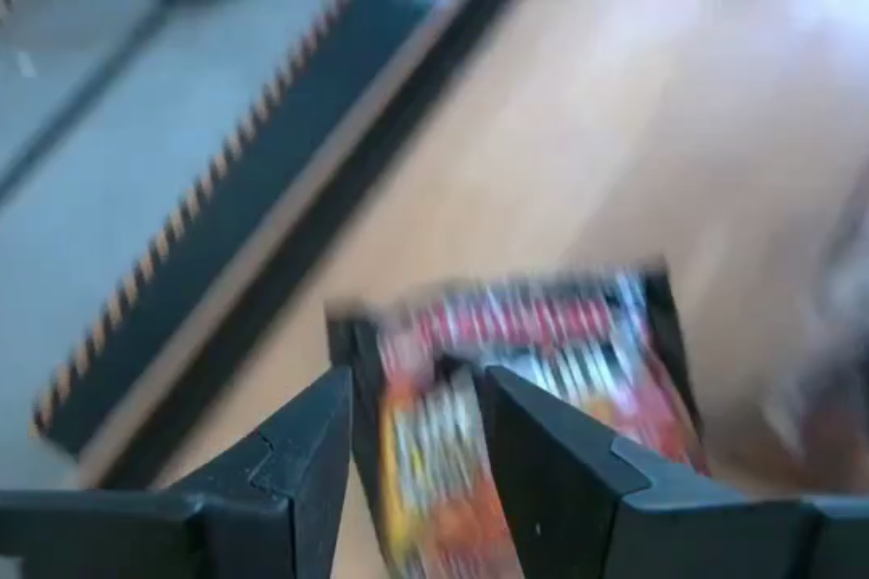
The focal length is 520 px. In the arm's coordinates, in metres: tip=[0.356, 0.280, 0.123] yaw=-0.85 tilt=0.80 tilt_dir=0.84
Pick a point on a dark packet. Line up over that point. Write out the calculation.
Dark packet: pixel (419, 443)
Spot straight below the gripper: (425, 450)
Offset right in the image ≈ -0.003 m
Offset up in the image ≈ 0.003 m
Image right, in the arm's axes = (cos(yaw), sin(yaw)) = (cos(-0.85), sin(-0.85)) = (0.660, -0.751)
Image up, in the arm's axes = (-sin(yaw), cos(yaw)) = (0.751, 0.660)
Move = offset right × image right + offset up × image up = -0.003 × (0.660, -0.751) + 0.003 × (0.751, 0.660) = (0.000, 0.004) m
Goal = tip + move = (0.356, 0.280) + (0.000, 0.004) = (0.356, 0.284) m
Distance to move = √(0.000² + 0.004²) = 0.004 m
Lined up before moving (within 0.02 m)? 0.004 < 0.02, so yes
